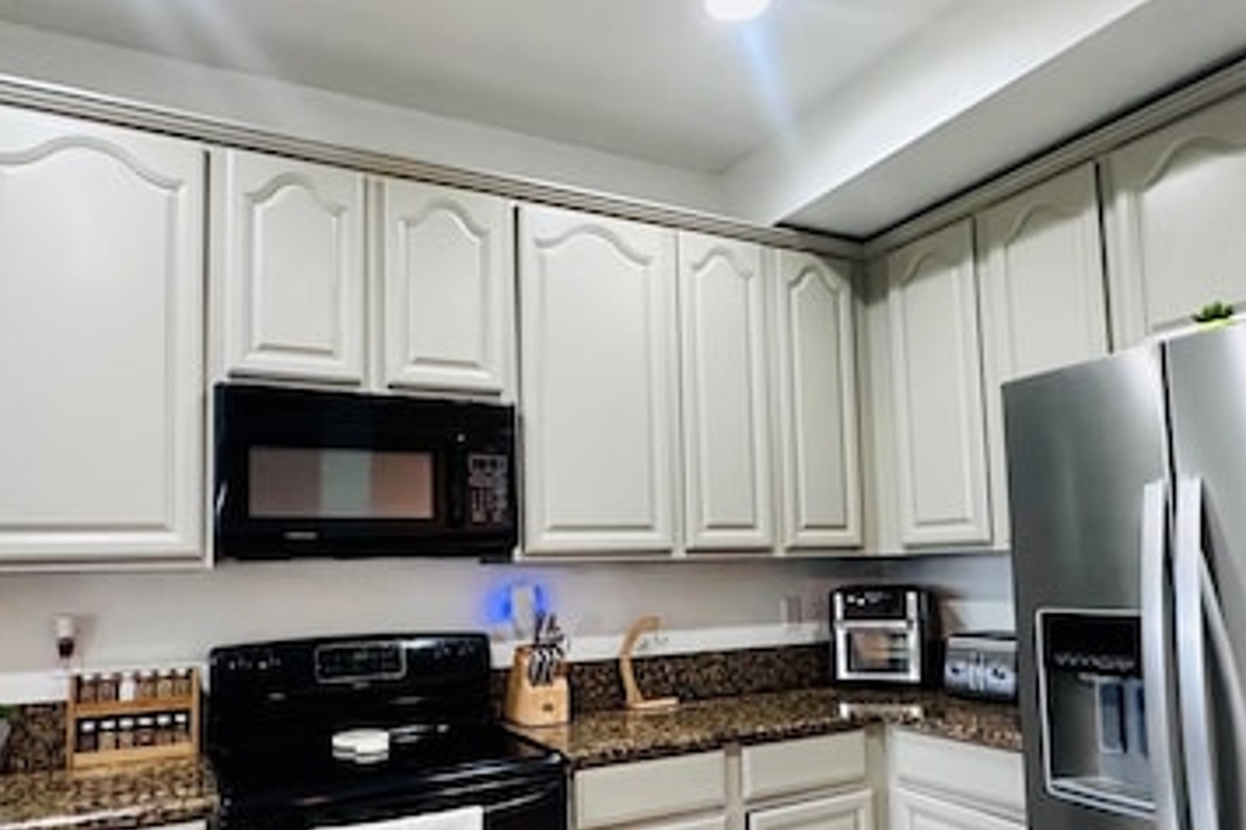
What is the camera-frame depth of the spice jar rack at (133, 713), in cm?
221.1
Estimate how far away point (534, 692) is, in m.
2.646
